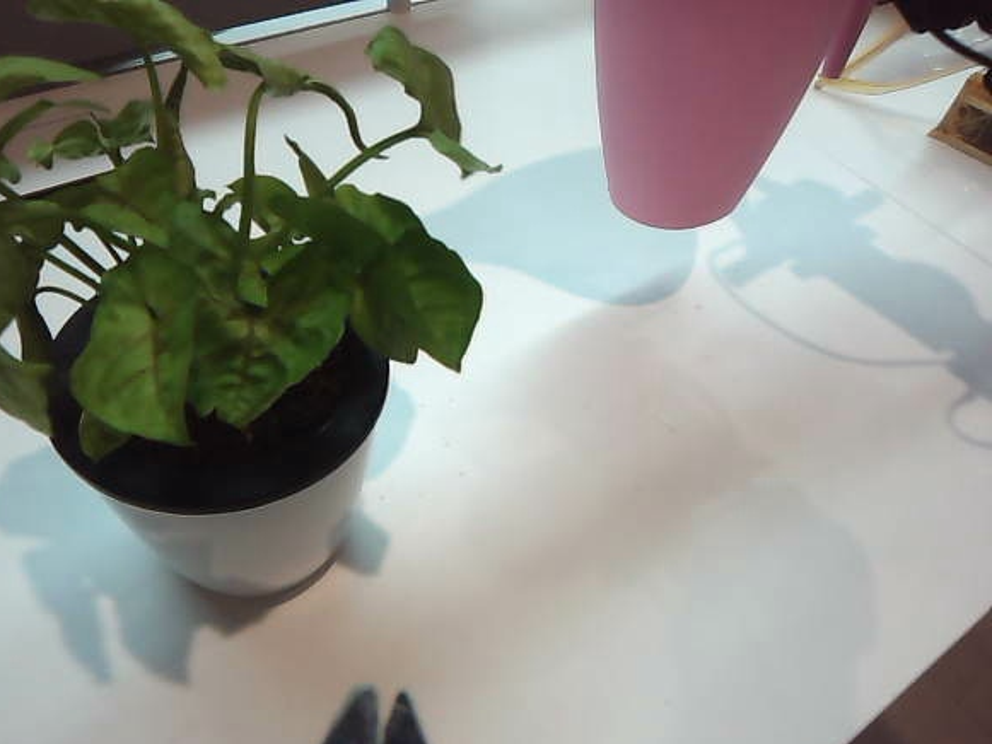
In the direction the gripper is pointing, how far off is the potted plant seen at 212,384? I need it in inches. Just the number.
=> 5.4
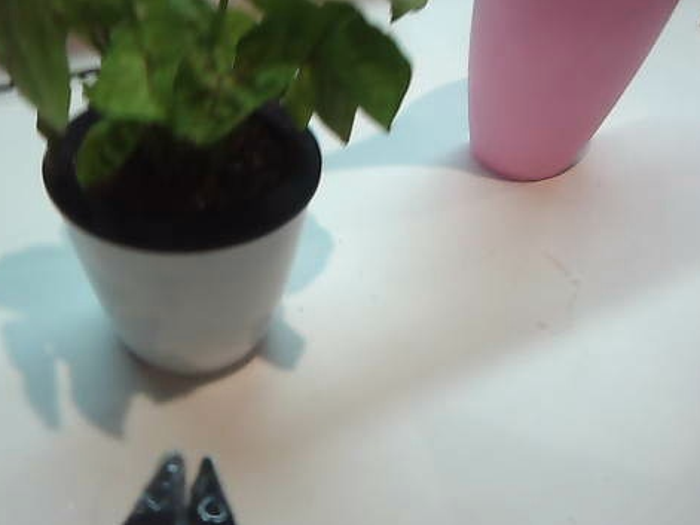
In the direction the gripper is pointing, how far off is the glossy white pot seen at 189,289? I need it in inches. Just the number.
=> 7.2
